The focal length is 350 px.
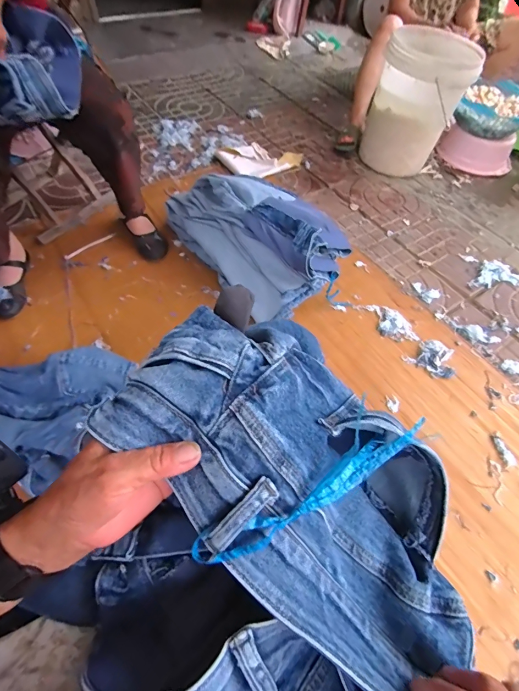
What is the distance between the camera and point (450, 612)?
24.5 centimetres

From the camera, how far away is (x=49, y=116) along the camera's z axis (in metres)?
0.663

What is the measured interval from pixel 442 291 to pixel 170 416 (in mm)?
1030

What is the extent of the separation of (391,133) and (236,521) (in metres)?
1.530

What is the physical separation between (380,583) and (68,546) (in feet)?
0.702

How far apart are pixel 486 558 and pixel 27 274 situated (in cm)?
126.7

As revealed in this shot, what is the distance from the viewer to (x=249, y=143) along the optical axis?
1520mm

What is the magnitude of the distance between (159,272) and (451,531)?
36.85 inches

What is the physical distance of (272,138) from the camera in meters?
1.604

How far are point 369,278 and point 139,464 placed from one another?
960mm

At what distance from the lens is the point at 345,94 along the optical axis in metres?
2.107

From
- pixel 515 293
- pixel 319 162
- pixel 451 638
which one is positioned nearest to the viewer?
pixel 451 638

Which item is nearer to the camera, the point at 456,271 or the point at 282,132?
the point at 456,271

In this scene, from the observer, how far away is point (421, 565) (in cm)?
24.8

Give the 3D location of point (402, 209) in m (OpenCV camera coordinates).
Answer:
(0.521, -0.497, 1.295)

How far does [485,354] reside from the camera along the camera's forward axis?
91.3 cm

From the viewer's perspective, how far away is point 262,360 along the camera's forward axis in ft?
0.818

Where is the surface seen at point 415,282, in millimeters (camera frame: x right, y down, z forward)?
(465, -187, 1055)

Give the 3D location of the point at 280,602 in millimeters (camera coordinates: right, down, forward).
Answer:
(13, 160, 220)

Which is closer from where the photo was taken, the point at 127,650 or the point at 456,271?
the point at 127,650

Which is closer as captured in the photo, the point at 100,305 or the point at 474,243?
the point at 100,305

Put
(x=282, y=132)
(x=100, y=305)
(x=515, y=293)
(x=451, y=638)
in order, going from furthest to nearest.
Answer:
(x=282, y=132) > (x=515, y=293) > (x=100, y=305) > (x=451, y=638)

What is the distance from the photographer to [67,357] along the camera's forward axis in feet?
2.353
